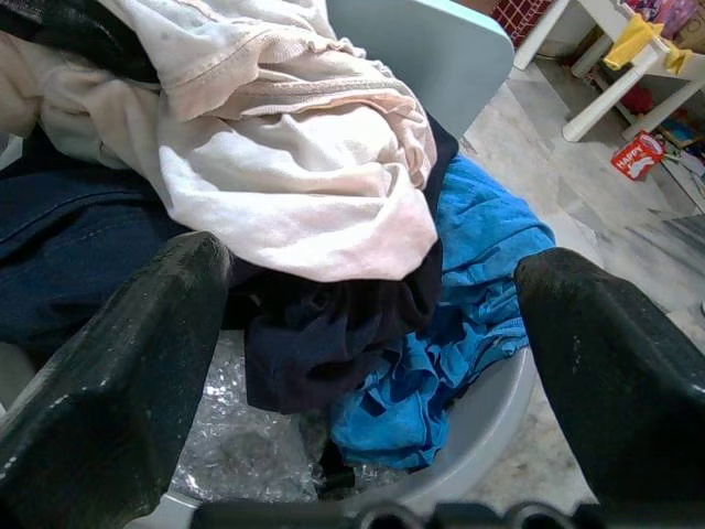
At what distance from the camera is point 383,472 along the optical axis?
0.24 m

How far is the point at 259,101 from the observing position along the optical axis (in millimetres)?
192

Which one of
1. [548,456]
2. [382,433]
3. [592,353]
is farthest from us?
[548,456]

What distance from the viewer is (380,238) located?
19.3 cm

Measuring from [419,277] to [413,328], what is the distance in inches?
1.15

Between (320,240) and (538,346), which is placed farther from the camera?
(320,240)

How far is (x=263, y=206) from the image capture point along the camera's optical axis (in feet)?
0.57

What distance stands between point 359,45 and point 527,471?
90.9 centimetres

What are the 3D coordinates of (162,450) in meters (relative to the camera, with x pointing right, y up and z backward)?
(-0.030, -0.030, -0.072)

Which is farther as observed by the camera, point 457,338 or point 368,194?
point 457,338

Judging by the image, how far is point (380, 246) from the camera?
7.60 inches

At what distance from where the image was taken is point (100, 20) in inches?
7.02

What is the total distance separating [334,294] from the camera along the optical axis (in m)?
0.20

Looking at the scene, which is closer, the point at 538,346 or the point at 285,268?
the point at 538,346

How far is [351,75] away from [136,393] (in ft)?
0.59

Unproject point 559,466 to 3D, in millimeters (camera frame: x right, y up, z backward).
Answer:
(451, -447, -971)

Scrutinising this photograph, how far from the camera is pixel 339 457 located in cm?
23.7

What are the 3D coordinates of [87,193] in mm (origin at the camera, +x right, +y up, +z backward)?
(-104, 26, -179)

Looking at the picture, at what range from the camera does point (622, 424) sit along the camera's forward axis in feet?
0.22

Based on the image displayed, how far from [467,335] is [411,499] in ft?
0.35

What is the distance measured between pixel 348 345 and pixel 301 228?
0.191 ft

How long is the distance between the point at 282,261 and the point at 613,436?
0.406 ft

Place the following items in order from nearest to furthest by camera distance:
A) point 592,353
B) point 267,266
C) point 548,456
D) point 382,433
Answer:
point 592,353 < point 267,266 < point 382,433 < point 548,456
